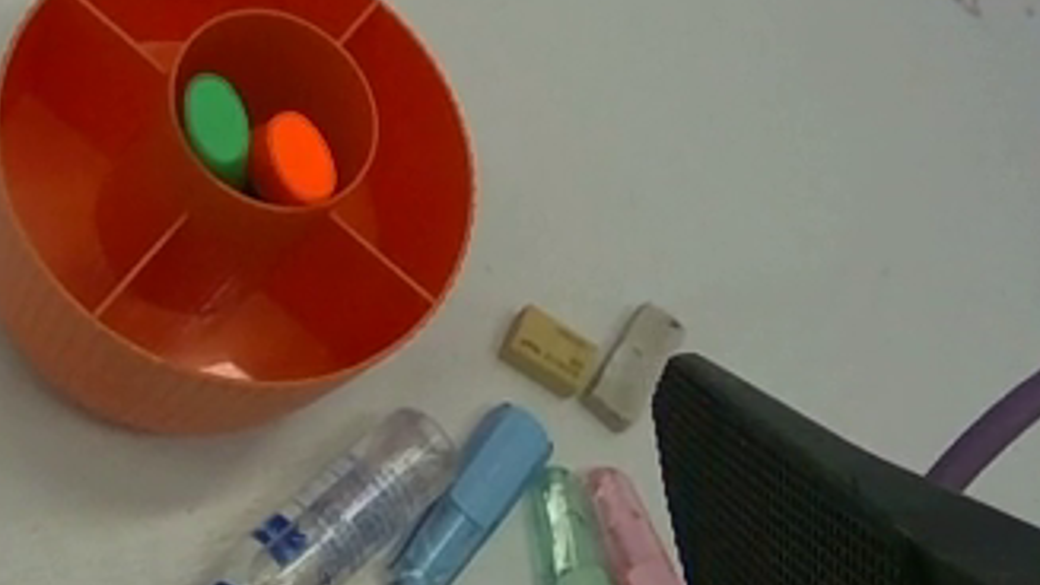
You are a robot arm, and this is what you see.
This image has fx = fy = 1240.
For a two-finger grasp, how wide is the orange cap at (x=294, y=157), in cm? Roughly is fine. 2 centimetres
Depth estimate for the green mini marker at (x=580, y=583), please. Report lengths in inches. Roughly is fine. 17 inches
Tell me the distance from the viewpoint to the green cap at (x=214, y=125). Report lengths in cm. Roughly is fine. 33 centimetres
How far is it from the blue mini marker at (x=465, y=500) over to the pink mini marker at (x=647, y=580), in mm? 75 millimetres
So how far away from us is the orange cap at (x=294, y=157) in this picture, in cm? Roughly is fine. 33 centimetres
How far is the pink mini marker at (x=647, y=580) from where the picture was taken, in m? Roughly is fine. 0.45 metres
